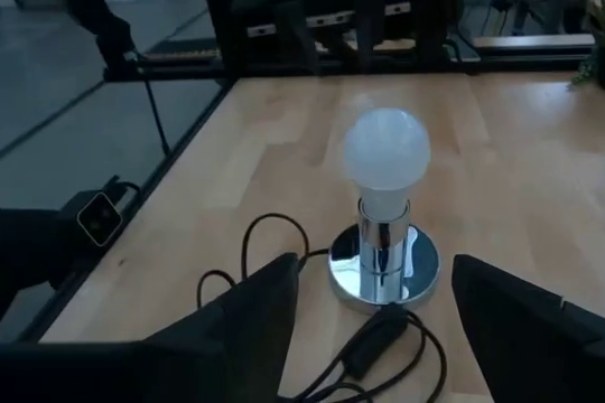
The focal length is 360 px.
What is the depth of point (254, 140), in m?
0.51
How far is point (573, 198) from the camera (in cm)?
38.0
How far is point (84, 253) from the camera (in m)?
0.35
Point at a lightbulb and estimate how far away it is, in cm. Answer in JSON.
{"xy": [388, 155], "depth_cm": 22.6}
